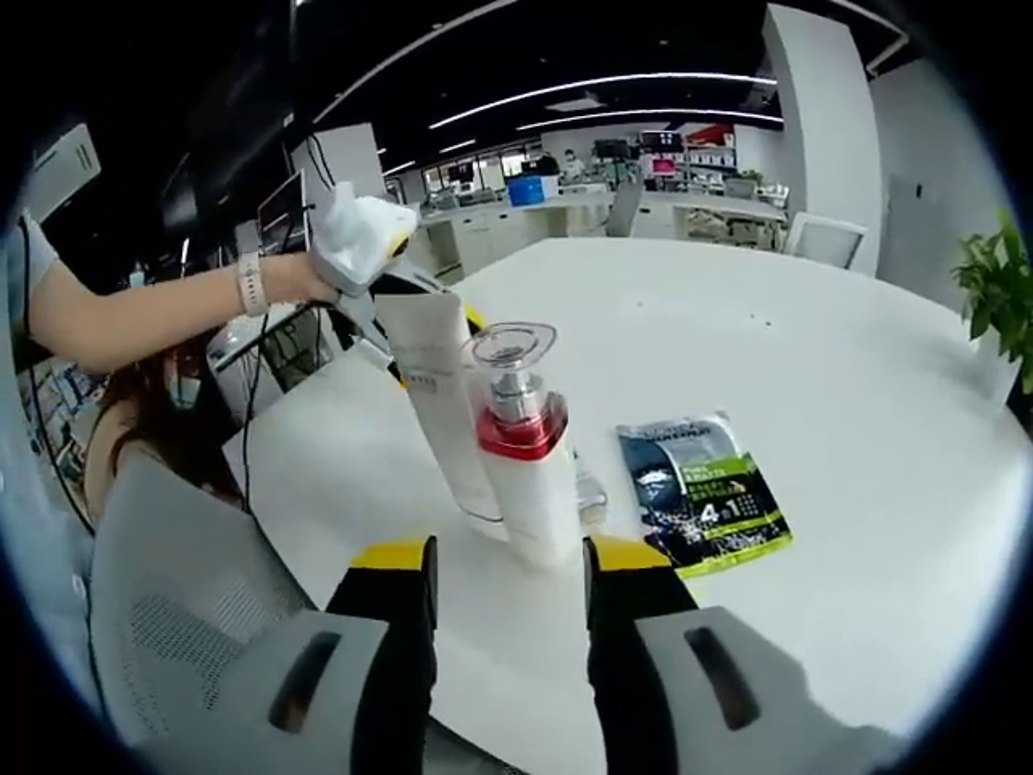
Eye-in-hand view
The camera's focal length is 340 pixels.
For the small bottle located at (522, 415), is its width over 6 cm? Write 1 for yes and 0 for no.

0

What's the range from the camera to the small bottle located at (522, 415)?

It's roughly 144 mm from the lens.

